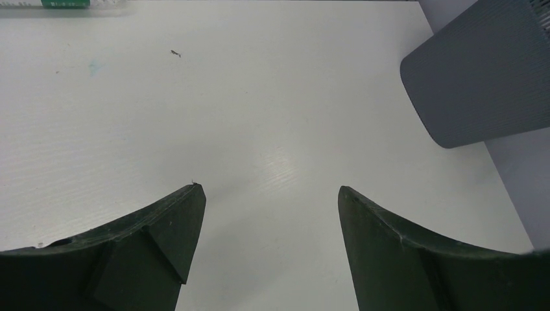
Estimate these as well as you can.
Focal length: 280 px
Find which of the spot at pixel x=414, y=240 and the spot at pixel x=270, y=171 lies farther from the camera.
That would be the spot at pixel x=270, y=171.
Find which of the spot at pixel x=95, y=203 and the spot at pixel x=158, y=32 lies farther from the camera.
That would be the spot at pixel x=158, y=32.
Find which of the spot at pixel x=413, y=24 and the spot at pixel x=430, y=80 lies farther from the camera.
That would be the spot at pixel x=413, y=24.
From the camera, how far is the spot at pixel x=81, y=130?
Roughly 261mm from the viewpoint.
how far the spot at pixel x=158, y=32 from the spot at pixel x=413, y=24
About 519mm, straight-line.
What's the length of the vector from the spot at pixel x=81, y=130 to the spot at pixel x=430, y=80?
My estimate is 507mm.
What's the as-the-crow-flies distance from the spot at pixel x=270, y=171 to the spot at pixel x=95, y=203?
Around 181mm.
